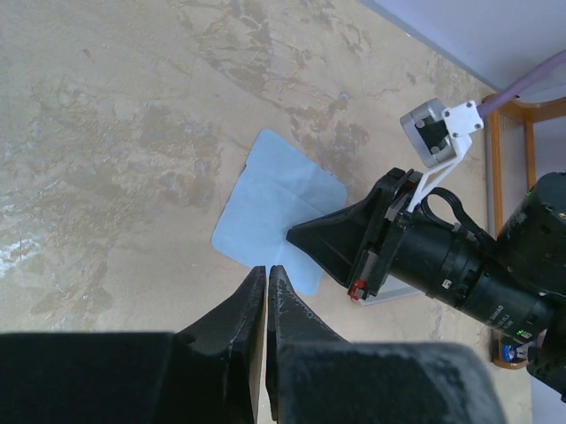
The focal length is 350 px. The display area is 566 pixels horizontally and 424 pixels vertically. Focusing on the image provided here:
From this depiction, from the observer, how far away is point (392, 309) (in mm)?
453

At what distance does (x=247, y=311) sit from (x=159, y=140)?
0.767ft

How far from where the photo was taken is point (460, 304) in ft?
0.817

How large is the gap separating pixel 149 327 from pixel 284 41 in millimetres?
316

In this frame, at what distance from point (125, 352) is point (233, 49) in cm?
35.3

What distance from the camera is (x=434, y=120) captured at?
223mm

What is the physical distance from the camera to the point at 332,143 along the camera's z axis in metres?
0.406

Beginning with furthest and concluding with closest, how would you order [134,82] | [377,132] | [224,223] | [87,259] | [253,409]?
[377,132] → [224,223] → [134,82] → [87,259] → [253,409]

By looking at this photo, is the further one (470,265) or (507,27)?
(507,27)

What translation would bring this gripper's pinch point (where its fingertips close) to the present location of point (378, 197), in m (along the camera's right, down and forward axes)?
(0.076, -0.038, 0.111)

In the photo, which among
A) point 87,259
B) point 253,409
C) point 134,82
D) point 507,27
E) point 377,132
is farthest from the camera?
point 507,27

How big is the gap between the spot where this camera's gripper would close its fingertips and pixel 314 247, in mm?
175

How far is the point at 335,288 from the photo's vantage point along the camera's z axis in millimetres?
394

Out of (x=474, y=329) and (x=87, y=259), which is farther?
(x=474, y=329)

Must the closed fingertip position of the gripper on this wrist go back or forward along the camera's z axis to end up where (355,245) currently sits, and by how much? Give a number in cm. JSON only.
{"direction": "forward", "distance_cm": 14.2}

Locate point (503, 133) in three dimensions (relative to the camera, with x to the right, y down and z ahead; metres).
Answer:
(0.426, -0.160, 0.671)

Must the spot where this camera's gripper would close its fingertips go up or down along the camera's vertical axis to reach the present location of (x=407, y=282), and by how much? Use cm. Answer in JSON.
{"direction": "down", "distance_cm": 2.8}

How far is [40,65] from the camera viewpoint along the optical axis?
0.239 meters

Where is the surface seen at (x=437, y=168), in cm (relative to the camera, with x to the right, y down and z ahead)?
(10.2, -3.2, 23.2)

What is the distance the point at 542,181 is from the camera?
194 mm

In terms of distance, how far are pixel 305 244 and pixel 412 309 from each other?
0.803 feet

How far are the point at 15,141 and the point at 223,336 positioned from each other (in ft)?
0.790

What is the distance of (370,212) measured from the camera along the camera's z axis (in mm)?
270

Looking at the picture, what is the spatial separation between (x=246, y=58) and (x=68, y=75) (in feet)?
0.529

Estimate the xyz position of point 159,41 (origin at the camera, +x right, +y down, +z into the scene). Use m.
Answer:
(-0.109, -0.149, 0.291)

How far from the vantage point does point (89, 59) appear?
0.258m

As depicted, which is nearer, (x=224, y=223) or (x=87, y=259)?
(x=87, y=259)
